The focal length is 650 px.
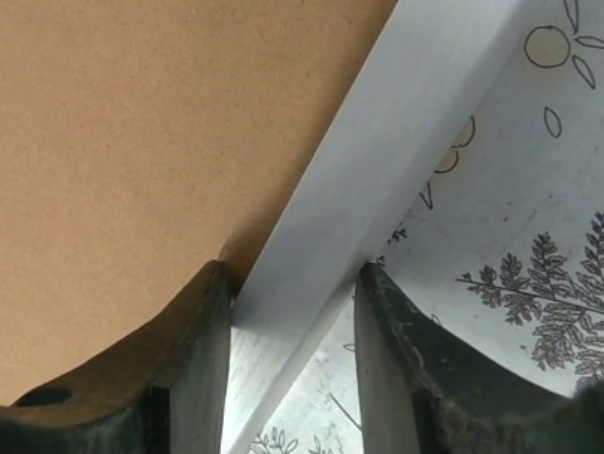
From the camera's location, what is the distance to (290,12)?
0.427 feet

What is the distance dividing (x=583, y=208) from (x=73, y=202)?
0.128 meters

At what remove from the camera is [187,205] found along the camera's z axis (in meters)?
0.158

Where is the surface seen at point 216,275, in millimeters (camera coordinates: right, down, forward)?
(-18, 10, 134)

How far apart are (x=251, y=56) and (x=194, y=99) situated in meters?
0.019

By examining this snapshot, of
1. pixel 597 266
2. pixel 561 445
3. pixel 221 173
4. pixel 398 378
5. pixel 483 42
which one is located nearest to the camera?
pixel 561 445

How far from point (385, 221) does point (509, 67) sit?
0.039 metres

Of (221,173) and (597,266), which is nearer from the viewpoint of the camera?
(597,266)

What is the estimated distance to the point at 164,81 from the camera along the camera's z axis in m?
0.150

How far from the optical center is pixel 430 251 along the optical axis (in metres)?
0.147

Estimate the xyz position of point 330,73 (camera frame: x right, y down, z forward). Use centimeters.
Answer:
(0.6, -3.1, 13.0)

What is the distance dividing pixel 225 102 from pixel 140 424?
0.089m

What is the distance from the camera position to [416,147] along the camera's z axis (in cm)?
12.0

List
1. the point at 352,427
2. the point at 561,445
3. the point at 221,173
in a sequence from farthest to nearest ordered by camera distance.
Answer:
the point at 352,427, the point at 221,173, the point at 561,445

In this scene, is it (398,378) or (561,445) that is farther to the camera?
(398,378)

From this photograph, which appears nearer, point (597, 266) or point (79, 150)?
point (597, 266)

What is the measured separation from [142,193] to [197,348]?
2.91 inches

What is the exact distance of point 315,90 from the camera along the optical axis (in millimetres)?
133

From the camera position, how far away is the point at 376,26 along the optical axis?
123 mm

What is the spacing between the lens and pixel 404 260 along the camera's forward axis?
0.494 ft

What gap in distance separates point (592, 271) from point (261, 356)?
2.91 inches

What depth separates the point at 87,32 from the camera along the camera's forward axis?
0.156 metres

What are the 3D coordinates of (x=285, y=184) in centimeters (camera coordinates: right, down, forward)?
(-0.4, -1.0, 14.3)
